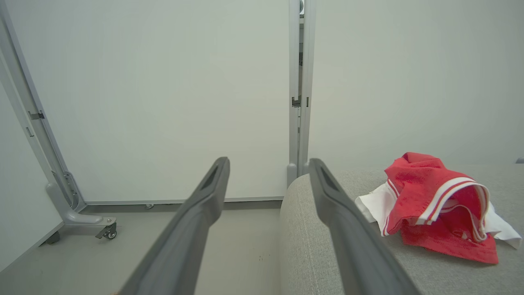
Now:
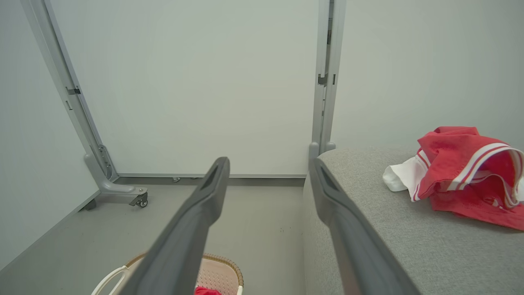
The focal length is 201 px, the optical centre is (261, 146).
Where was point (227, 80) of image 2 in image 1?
[201, 102]
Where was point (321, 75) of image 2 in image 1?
[295, 98]
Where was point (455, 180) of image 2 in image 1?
[421, 217]
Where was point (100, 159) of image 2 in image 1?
[65, 187]
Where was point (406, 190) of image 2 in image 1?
[376, 223]
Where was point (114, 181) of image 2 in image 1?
[81, 211]
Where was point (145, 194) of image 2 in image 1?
[113, 225]
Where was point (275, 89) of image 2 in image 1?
[250, 112]
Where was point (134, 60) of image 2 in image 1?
[102, 83]
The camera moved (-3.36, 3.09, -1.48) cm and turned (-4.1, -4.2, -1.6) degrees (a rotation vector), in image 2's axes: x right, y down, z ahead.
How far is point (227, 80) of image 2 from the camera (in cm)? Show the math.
Same point in image 1: (201, 102)
Lens distortion: small
With the camera's turn undone = (201, 102) rotated by (4.1, 4.2, 1.6) degrees = (217, 86)
Shift in x = 217 - 227 = -10 px
Pixels from centre = 217 - 261 = -44 px
Depth = (focal length * move right - pixels from centre * move ahead) / shift = (201 * (-3.36) - (-44) * (-1.48)) / (-10) = (-675.36 - 65.12) / (-10) = -740.48 / (-10) = 74.0 cm
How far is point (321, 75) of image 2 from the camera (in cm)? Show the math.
Same point in image 1: (295, 98)
Lens distortion: small
With the camera's turn undone = (295, 98) rotated by (4.1, 4.2, 1.6) degrees = (313, 83)
Shift in x = 313 - 321 = -8 px, too small to triangulate
Estimated depth: about 70.7 cm
